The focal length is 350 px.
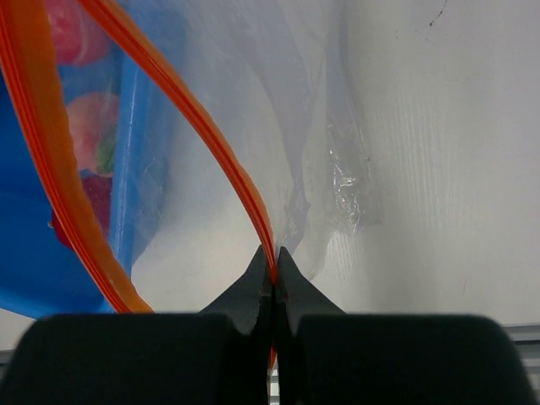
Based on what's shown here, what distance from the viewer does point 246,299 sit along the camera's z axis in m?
0.09

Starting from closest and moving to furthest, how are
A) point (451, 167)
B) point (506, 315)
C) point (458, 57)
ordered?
1. point (458, 57)
2. point (451, 167)
3. point (506, 315)

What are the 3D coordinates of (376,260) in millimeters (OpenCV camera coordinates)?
(108, 59, 347)

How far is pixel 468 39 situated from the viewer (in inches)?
11.14

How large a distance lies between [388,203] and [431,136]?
71mm

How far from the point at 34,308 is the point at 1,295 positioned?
1.18 inches

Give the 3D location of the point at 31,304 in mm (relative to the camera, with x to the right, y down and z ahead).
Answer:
(-189, 81, 274)

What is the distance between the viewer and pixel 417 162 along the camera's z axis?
1.034 feet

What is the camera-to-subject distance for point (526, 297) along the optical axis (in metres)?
0.33

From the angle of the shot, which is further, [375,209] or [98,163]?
[375,209]

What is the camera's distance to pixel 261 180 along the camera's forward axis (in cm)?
33.8

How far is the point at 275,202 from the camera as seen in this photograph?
13.32 inches

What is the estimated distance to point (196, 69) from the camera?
1.065 ft

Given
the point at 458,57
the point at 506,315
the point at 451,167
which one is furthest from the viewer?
the point at 506,315

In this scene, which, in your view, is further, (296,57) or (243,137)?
(243,137)

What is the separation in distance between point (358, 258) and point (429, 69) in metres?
0.18

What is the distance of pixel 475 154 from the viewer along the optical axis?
0.30 metres

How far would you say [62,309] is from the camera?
0.27m

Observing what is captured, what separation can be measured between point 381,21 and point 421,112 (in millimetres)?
84

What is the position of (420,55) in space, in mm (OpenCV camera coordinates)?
(128, -125, 292)

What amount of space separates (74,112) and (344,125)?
0.23 metres

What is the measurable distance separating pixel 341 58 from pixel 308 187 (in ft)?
0.39
